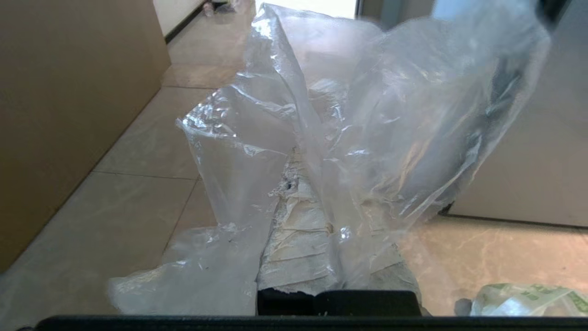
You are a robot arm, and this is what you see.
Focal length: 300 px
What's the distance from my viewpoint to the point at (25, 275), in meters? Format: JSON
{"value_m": 0.785}
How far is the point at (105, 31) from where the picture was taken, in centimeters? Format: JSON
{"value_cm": 108.3}
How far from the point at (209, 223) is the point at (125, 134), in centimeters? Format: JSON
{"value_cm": 61.2}
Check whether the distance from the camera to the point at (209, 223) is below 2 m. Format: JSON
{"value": true}
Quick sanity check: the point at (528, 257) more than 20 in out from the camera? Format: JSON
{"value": true}
